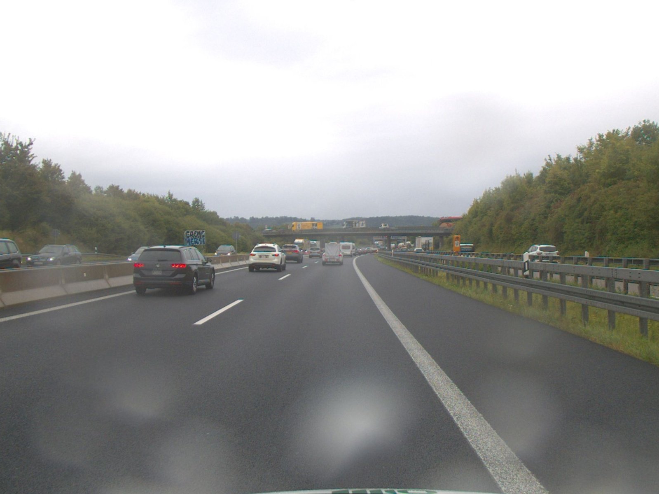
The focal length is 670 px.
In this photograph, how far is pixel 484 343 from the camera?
35.0ft

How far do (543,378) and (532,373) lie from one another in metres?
0.15

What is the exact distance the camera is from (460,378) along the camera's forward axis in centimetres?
785

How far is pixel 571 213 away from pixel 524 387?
5864 cm

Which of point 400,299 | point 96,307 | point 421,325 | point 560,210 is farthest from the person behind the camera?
point 560,210

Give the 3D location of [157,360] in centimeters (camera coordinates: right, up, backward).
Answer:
(-231, -146, -900)

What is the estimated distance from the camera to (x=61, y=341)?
10.7m

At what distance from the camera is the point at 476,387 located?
7387 millimetres

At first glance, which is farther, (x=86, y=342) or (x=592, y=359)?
(x=86, y=342)

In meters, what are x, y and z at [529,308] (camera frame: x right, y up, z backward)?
(4.69, -1.39, -15.42)

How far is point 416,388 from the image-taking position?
727 centimetres

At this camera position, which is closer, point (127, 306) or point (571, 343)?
point (571, 343)

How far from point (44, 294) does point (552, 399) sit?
14.4 m

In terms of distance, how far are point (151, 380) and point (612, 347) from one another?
718cm

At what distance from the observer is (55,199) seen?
2973 inches

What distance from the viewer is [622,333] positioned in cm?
1138

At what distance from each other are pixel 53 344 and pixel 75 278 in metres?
10.1

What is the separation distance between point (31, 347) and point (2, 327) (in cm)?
262

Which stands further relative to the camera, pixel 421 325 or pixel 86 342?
pixel 421 325

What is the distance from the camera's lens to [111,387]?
7.32 m

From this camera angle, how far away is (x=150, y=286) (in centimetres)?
1948

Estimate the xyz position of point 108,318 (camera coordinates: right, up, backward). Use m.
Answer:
(-4.60, -1.42, -14.01)

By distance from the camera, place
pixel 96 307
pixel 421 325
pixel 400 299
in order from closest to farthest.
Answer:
pixel 421 325, pixel 96 307, pixel 400 299
